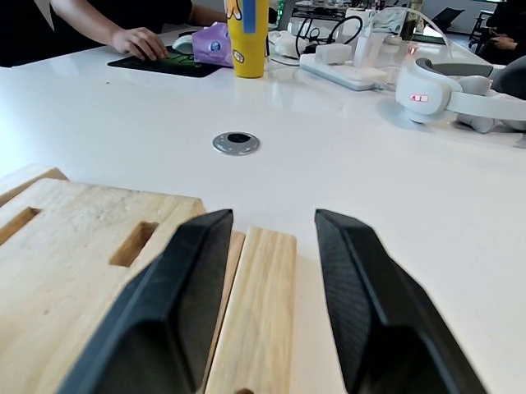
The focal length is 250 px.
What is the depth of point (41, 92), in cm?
41.6
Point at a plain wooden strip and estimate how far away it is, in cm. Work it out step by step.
Position in the image: (255, 344)
Endpoints: (226, 310), (293, 314)
Apparent size = sqrt((293 - 226)**2 + (314 - 310)**2) = 67 px
Actual size ~ 3.4 cm
Depth = focal length * actual size / apparent size = 250 * 3.4 / 67 = 12.7 cm
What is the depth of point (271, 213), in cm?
21.7
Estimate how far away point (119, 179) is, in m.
0.244
